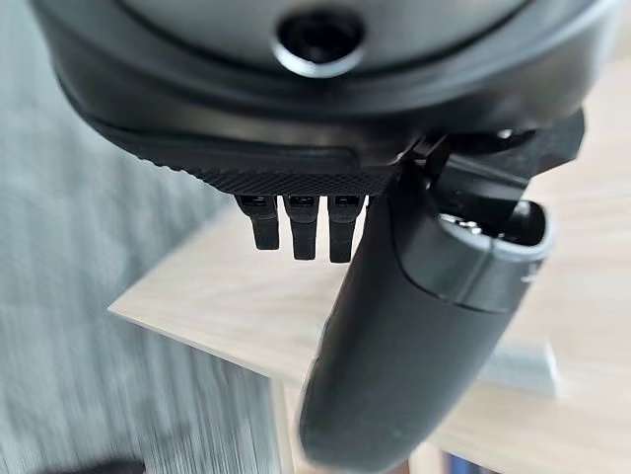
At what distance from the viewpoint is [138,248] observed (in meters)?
0.639

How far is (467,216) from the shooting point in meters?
0.065

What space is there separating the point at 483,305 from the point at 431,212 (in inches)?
1.04

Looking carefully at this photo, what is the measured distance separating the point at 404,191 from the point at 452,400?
61 mm

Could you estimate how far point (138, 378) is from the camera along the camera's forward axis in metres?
0.627

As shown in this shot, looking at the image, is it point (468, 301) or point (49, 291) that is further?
point (49, 291)

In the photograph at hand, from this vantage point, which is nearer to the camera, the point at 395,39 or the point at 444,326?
the point at 395,39

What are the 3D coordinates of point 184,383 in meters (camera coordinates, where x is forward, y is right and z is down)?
(0.692, -0.333, 0.311)

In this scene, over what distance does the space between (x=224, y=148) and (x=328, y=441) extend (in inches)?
3.52

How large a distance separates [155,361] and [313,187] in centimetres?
72.9

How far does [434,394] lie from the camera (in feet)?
0.276

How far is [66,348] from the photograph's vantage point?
0.547 m

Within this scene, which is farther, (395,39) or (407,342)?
(407,342)

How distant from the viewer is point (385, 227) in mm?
69

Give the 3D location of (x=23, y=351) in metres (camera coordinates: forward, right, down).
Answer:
(0.505, -0.521, 0.175)

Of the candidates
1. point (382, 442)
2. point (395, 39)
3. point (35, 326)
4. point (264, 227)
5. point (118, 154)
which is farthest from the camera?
point (118, 154)

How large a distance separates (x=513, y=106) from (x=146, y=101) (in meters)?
0.059

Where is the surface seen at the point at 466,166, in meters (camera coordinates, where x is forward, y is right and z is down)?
(0.055, 0.025, -0.015)

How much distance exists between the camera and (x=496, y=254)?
0.200 feet

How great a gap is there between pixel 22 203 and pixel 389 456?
0.708m

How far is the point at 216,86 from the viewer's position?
0.048 metres

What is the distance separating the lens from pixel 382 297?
75mm

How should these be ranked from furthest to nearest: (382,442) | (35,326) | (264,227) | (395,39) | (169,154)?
1. (35,326)
2. (264,227)
3. (382,442)
4. (169,154)
5. (395,39)
